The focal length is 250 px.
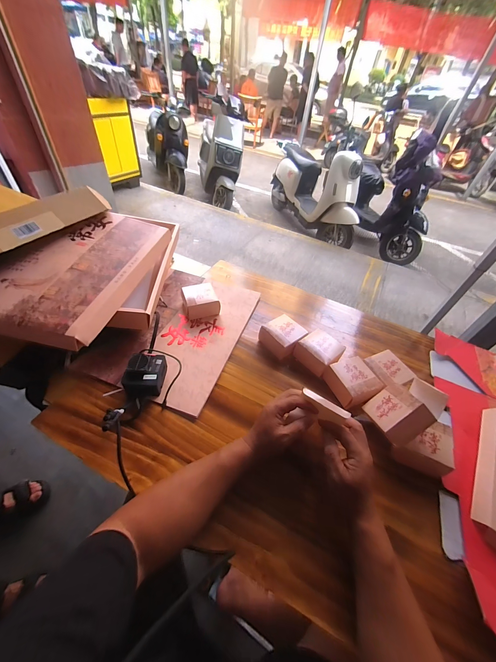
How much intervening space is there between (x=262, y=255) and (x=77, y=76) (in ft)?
6.415

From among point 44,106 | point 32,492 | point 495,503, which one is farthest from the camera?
point 44,106

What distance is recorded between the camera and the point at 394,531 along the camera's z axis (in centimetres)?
41.4

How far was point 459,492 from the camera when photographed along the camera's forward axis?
45.1 centimetres

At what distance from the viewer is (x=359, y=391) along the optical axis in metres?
0.530

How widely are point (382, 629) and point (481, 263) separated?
131.6 cm

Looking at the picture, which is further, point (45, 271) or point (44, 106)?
point (44, 106)

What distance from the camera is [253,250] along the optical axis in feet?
8.663

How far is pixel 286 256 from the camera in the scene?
265.0 centimetres

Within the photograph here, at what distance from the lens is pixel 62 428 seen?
0.481 metres

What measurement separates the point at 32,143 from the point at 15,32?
1.951 feet

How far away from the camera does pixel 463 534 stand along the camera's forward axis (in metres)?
0.415

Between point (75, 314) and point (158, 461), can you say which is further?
point (75, 314)

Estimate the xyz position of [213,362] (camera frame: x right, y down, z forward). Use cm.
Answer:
(-8.3, 7.6, 60.5)

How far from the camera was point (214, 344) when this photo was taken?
0.650 meters

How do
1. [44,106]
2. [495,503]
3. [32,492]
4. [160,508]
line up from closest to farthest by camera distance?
[160,508], [495,503], [32,492], [44,106]

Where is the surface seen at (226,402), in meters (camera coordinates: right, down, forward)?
(-0.047, 0.158, 0.554)

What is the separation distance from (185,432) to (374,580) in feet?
1.175

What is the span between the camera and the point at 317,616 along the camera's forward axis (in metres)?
0.341

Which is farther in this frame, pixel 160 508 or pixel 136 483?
pixel 136 483

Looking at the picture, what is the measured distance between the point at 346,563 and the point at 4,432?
69.80 inches

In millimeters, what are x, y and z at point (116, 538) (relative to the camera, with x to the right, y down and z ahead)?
(-165, 260, 315)

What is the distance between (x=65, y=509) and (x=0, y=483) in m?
0.285
